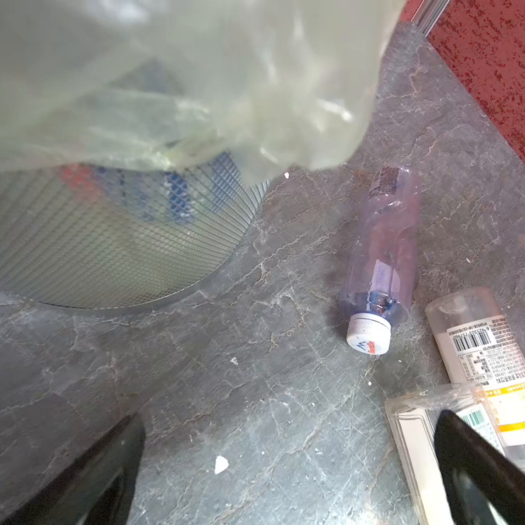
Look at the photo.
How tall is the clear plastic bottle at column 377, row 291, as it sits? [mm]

About 53 mm

